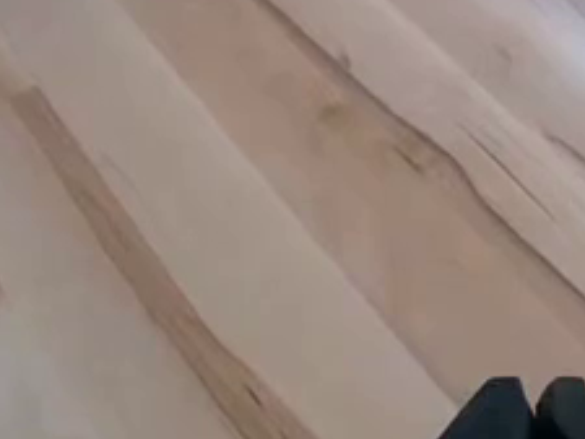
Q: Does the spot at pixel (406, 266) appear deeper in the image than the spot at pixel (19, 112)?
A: no
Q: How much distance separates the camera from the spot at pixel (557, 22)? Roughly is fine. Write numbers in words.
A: thirteen inches
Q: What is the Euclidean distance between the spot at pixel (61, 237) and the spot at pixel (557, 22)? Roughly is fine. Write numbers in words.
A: eight inches
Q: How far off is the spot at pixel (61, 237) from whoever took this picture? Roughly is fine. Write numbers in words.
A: twelve inches
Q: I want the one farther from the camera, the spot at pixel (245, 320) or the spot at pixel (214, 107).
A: the spot at pixel (214, 107)
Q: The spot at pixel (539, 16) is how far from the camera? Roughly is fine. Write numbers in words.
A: thirteen inches
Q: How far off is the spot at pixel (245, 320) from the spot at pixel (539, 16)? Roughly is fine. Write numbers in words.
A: seven inches
